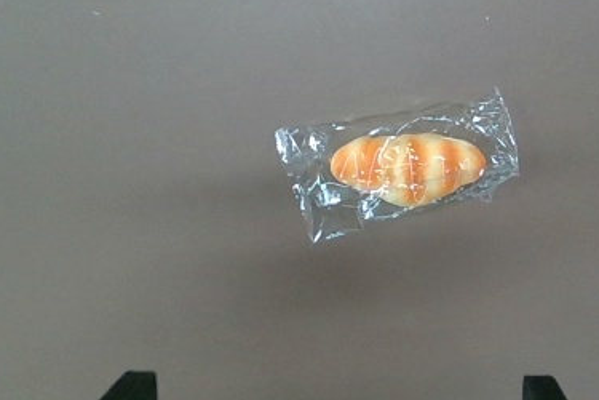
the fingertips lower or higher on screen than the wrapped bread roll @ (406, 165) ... lower
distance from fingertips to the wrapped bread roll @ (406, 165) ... 35.4 cm
